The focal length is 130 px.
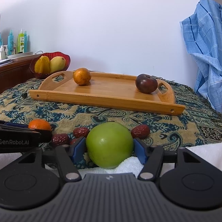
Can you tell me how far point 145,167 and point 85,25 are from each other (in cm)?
81.3

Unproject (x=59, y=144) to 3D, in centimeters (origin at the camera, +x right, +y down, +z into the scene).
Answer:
(-7.4, 4.8, 17.1)

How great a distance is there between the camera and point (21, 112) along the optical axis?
0.776 ft

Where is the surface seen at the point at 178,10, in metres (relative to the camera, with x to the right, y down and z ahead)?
(0.405, -0.600, 0.501)

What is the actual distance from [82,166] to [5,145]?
0.320 ft

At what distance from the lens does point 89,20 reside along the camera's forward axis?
0.622 meters

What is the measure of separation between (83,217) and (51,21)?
0.967m

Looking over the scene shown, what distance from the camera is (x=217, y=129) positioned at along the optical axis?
0.737 ft

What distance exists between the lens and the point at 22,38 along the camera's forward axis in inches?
23.54

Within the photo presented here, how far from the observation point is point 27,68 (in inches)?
21.45

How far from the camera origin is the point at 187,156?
76 millimetres

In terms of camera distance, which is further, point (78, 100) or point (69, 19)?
point (69, 19)

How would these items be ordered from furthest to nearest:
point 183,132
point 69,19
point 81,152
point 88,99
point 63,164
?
point 69,19 > point 88,99 > point 183,132 > point 81,152 > point 63,164

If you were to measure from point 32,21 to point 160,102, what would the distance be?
1.026m

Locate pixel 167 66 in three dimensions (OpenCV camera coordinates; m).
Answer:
(0.336, -0.265, 0.680)

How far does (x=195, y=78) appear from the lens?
67.5 cm

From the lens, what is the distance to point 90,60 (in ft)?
2.404

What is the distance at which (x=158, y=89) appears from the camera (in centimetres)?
37.0

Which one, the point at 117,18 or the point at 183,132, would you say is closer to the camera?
the point at 183,132

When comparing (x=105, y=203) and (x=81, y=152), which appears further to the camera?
(x=81, y=152)

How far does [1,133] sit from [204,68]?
0.831 metres

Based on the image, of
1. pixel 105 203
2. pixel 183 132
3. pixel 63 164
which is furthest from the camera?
pixel 183 132

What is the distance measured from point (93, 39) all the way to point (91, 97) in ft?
1.895
